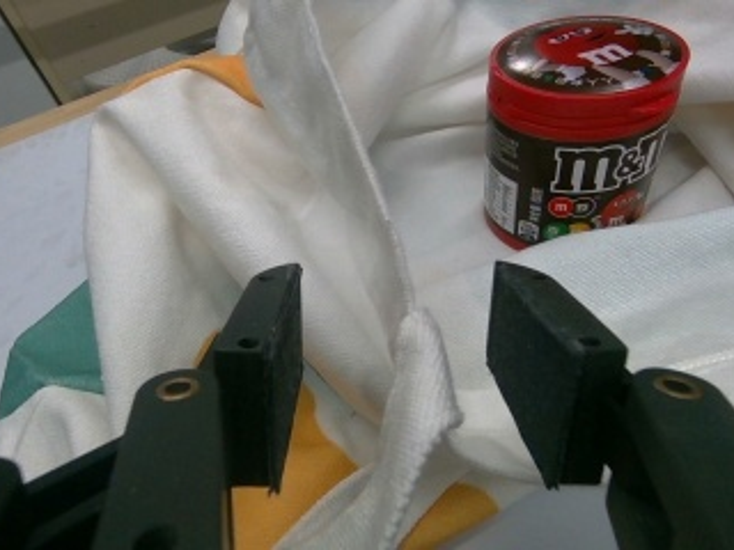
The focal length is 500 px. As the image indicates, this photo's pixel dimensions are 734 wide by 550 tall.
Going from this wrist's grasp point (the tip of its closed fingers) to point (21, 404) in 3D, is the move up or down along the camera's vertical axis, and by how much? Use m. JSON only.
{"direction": "down", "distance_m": 0.042}

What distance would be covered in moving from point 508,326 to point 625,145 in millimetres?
107

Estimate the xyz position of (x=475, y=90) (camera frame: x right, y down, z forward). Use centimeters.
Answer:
(5.4, -9.3, 25.2)

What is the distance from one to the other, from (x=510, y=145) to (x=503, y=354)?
105mm

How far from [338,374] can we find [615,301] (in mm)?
79

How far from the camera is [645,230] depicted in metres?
0.144

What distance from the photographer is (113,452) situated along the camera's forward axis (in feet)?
0.216

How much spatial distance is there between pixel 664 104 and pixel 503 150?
0.167 feet

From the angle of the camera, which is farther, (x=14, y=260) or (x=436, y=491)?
(x=14, y=260)

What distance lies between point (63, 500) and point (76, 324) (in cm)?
14.6

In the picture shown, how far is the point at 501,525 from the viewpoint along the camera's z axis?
0.142 meters

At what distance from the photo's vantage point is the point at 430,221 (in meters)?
0.237

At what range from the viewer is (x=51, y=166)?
0.331 metres

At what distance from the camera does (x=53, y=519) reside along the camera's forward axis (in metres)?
0.061

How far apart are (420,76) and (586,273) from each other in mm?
153

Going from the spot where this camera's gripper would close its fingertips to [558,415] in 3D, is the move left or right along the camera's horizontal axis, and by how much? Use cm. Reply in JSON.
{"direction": "right", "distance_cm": 2.4}

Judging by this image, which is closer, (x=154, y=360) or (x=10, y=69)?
(x=154, y=360)

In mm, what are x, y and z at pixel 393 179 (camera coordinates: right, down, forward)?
(13, -50, 262)

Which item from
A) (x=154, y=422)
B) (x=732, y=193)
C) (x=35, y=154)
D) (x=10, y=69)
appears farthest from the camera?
(x=10, y=69)

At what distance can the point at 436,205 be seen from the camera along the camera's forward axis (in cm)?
24.4

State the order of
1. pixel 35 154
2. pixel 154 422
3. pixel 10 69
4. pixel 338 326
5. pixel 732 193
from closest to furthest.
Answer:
pixel 154 422
pixel 338 326
pixel 732 193
pixel 35 154
pixel 10 69

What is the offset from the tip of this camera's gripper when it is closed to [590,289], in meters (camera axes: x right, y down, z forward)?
(0.056, -0.003, 0.024)

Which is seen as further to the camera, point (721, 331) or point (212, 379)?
point (721, 331)

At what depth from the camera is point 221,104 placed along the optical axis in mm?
178

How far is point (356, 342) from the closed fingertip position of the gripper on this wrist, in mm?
28

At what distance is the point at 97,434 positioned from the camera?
0.169 meters

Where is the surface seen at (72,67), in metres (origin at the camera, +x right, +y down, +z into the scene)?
(-0.737, -0.519, 1.206)
